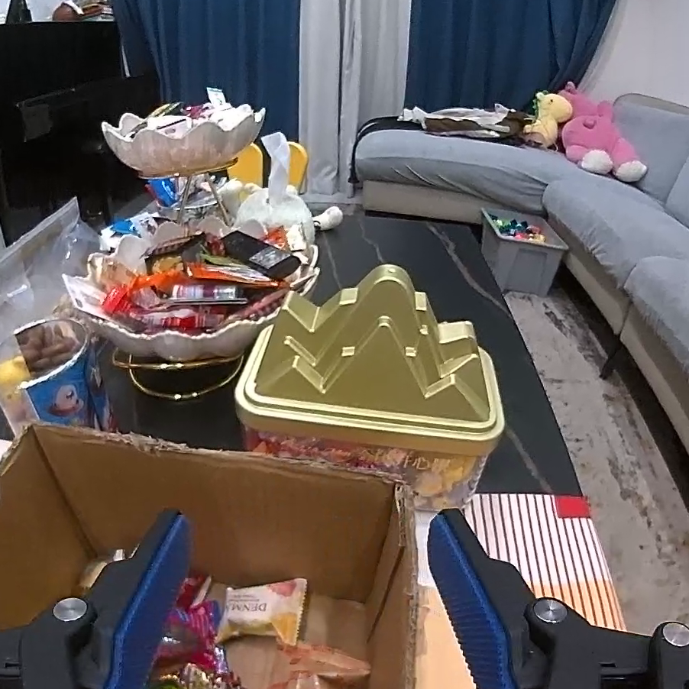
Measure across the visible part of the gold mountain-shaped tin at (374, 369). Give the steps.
Real size ≈ 12.9 cm
Endpoints: (364, 445), (390, 264)
Size in pixels = sqrt((390 - 364)^2 + (445 - 264)^2) = 183 px
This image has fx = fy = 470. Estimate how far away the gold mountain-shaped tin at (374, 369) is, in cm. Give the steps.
Depth = focal length * real size / size in pixels = 470 * 12.9 / 183 = 33.1 cm
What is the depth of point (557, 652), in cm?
6.2
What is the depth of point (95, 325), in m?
0.414
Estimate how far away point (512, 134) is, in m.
1.704
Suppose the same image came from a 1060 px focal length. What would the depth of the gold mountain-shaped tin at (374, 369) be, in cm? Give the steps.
Depth = focal length * real size / size in pixels = 1060 * 12.9 / 183 = 74.7 cm
